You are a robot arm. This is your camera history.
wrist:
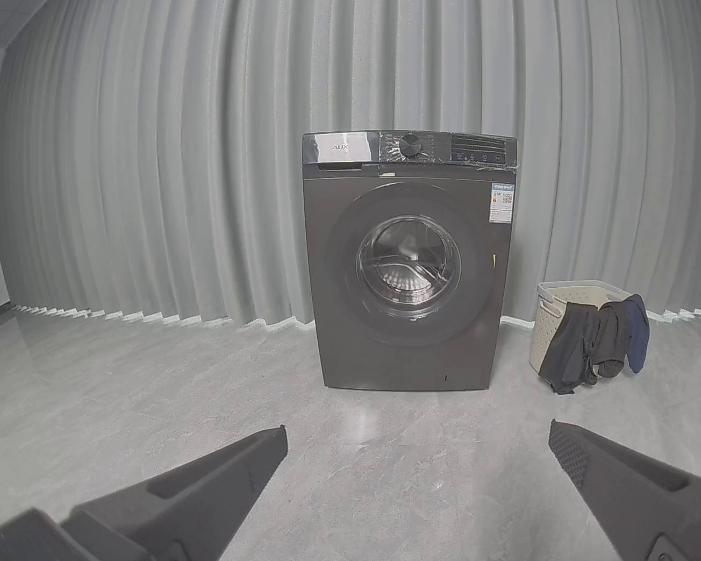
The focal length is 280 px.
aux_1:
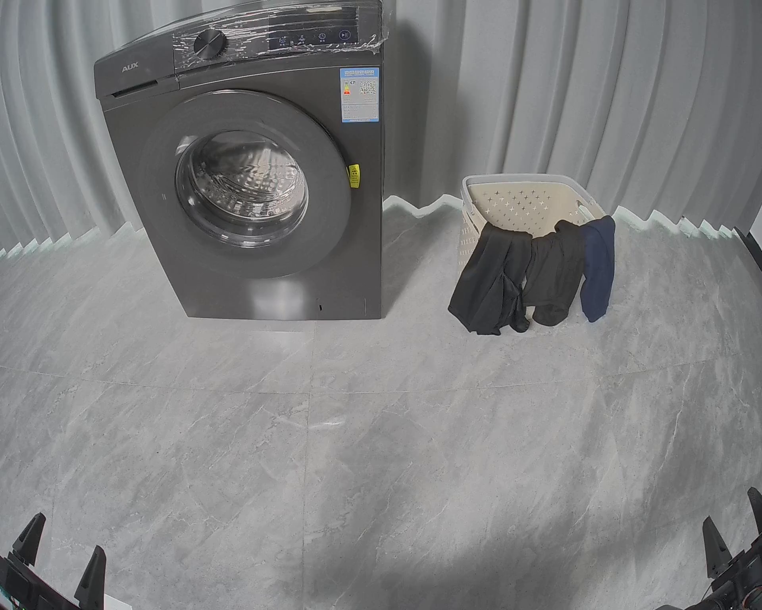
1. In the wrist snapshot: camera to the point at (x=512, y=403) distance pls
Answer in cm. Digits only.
81.2
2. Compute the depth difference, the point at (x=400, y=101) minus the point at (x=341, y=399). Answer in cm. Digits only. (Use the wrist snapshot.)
18.9
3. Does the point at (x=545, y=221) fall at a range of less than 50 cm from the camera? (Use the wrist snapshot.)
no
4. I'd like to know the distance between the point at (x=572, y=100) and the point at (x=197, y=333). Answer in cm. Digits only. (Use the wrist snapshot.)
231.3
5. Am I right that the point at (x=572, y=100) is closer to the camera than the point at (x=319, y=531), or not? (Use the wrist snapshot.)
no
